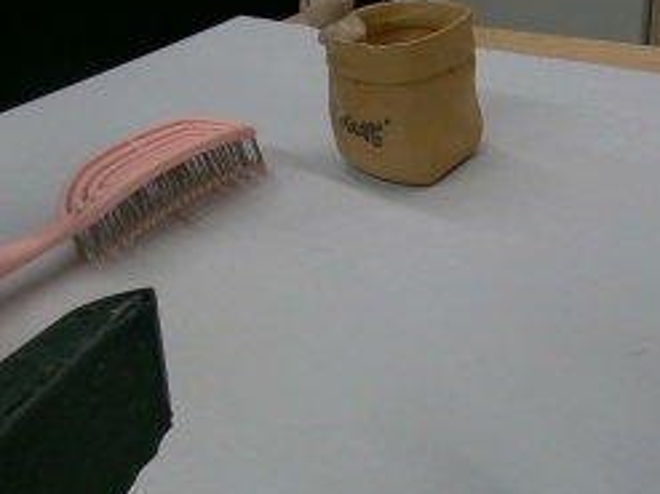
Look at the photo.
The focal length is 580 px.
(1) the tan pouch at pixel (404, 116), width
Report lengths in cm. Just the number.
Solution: 8
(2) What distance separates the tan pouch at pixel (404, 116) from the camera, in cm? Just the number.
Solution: 28
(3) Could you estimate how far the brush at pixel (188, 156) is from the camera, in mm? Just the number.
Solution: 308
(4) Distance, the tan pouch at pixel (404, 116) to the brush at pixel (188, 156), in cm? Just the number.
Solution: 12
